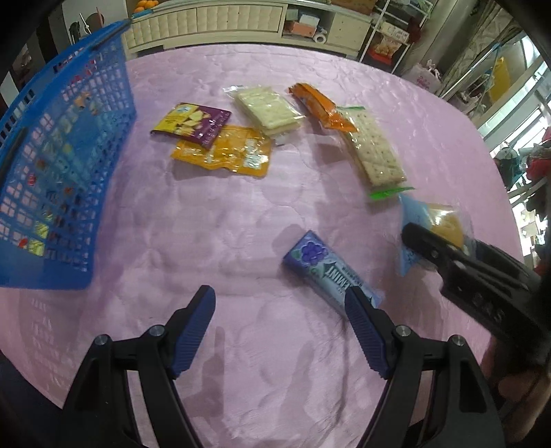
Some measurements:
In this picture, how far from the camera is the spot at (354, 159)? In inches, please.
It's about 7.9 in away.
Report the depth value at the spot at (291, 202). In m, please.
Depth: 0.175 m.
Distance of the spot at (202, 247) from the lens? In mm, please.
The camera is 151 mm from the spot at (202, 247).
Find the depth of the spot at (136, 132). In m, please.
Roughly 0.177 m from the viewpoint.
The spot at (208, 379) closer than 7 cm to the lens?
No
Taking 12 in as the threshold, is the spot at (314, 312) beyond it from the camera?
No
